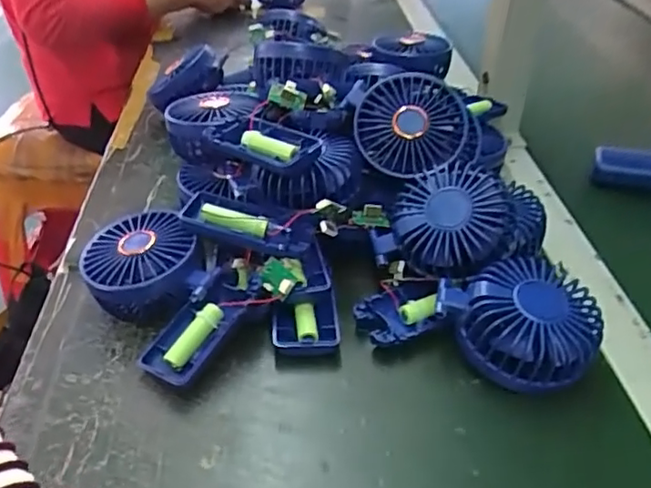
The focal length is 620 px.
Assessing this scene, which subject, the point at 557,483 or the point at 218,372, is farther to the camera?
the point at 218,372

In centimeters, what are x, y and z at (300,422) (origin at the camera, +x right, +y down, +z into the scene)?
(-1.5, 11.0, 37.9)

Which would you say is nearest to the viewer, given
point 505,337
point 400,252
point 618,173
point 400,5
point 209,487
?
point 209,487

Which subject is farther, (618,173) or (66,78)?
(66,78)

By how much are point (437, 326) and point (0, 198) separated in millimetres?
881

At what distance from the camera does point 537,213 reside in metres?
0.502

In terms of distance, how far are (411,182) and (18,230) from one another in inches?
33.25

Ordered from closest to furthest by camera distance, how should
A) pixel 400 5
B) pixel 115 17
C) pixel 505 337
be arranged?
pixel 505 337 → pixel 115 17 → pixel 400 5

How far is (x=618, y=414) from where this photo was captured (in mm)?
378

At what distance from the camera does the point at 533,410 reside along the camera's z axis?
38.9cm

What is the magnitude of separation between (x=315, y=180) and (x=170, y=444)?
213 millimetres

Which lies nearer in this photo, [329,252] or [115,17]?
[329,252]

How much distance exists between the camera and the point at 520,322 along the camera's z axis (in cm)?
38.7

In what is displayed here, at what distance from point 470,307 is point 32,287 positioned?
0.761m

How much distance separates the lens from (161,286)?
42.0cm

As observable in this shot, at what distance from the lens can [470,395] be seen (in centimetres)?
39.6

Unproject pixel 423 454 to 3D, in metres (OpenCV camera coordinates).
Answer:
(0.057, 0.124, 0.365)

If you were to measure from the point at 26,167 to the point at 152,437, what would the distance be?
77.6 centimetres

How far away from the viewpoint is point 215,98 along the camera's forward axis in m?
0.540

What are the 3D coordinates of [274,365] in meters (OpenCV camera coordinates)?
(-0.035, 0.083, 0.420)

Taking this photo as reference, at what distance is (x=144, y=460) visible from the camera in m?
0.355

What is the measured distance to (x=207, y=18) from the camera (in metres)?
0.940

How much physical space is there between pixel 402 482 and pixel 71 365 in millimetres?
230
